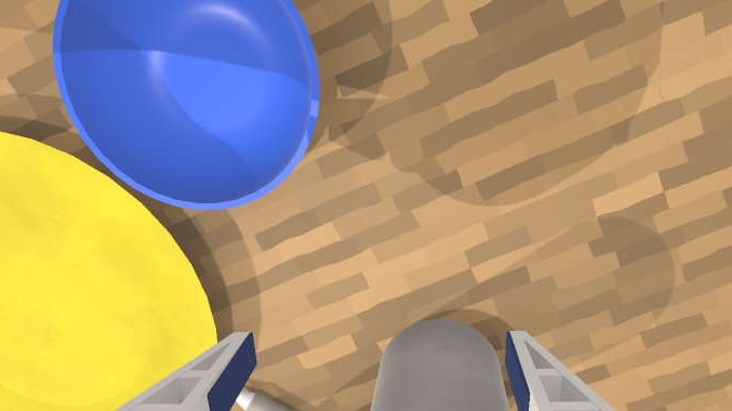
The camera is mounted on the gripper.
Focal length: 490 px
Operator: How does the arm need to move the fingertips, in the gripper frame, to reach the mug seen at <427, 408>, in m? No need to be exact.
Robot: 0.01 to the right / 0.07 down / 0.07 forward
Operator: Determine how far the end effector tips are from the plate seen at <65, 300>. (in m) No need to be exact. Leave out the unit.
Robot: 0.24
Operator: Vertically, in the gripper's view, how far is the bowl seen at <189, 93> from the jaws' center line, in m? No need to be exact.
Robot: 0.05 up
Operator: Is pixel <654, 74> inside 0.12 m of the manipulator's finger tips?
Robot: no
